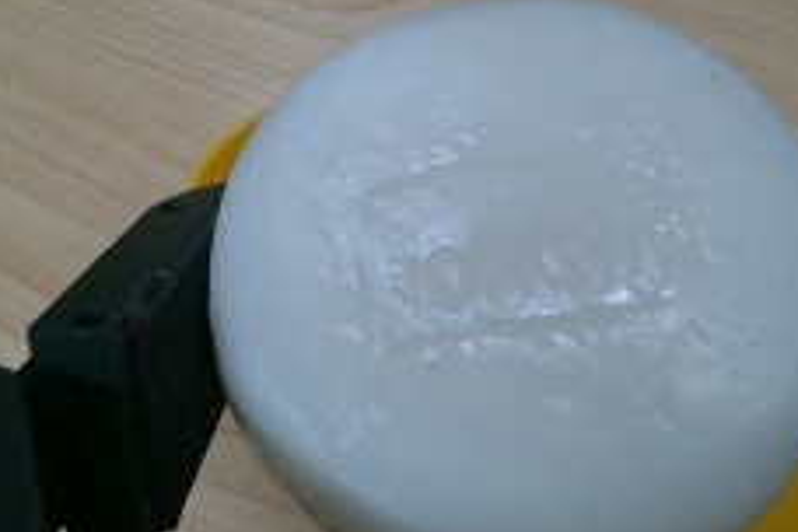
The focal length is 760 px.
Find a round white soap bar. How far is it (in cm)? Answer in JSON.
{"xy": [533, 285], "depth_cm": 7.1}
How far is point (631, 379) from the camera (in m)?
0.069
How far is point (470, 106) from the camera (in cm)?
7.9
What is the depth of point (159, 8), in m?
0.218
